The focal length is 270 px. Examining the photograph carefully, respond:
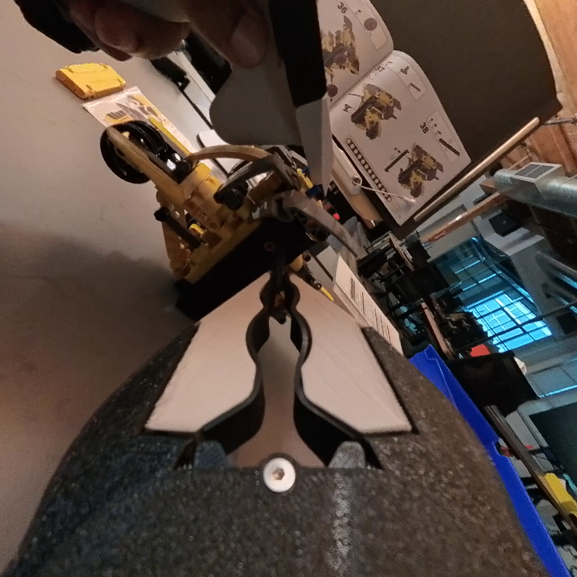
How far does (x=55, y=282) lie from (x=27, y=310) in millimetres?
21

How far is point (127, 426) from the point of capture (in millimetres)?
62

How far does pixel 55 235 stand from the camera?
16.1 centimetres

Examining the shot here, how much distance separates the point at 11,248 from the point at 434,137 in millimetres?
451

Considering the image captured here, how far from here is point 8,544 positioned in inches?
3.44

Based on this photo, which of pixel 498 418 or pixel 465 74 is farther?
pixel 498 418

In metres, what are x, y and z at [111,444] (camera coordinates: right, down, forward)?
(-0.039, 0.035, 0.058)

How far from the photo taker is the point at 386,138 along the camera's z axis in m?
0.373

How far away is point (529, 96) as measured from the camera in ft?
1.278

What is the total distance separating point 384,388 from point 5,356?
15.2cm

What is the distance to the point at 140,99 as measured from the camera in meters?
0.331

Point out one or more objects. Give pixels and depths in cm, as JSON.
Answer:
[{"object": "yellow panel", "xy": [89, 79], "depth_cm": 26.1}, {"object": "model", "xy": [202, 193], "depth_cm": 15.8}, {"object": "instruction booklet", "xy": [396, 123], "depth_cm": 36.9}]

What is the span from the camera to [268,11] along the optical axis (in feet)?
0.368

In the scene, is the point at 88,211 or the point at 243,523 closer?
the point at 243,523

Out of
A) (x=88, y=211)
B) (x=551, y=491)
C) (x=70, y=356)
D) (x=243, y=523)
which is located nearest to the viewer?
(x=243, y=523)

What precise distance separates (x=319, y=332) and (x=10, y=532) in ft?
0.417

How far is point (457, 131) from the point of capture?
1.258 feet

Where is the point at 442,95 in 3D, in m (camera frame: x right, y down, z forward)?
(0.201, -0.249, 0.372)
